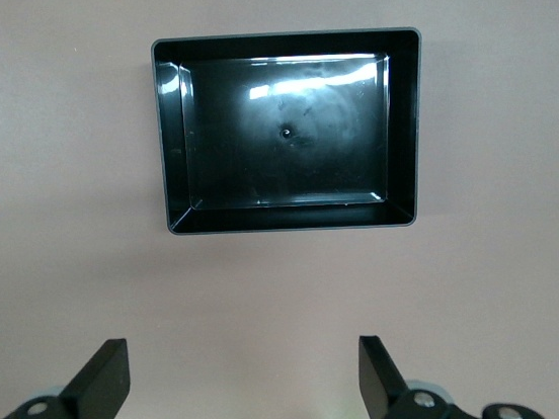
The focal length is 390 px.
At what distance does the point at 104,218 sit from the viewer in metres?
0.606

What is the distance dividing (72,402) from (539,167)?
66.8 centimetres

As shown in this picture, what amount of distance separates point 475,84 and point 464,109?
3.8 centimetres

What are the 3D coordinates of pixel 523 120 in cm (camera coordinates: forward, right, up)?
(57.6, 35.7, 13.0)

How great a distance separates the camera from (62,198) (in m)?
0.598

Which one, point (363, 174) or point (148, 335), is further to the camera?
point (148, 335)

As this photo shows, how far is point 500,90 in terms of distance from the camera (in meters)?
0.566

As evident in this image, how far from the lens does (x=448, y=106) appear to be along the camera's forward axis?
0.571 metres

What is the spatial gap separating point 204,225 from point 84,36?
1.051 feet

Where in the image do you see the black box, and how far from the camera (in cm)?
(404, 129), 52.4 cm

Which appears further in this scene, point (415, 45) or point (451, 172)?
point (451, 172)

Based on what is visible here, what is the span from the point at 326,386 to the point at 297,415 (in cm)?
7.7

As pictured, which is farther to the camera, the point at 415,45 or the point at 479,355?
the point at 479,355

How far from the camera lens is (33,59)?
0.550 metres

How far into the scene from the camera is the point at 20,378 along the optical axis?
2.188ft

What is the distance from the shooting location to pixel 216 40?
1.513ft

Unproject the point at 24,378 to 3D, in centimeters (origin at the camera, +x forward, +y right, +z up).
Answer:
(66.7, -44.1, -29.2)

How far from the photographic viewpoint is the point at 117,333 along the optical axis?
2.136 feet
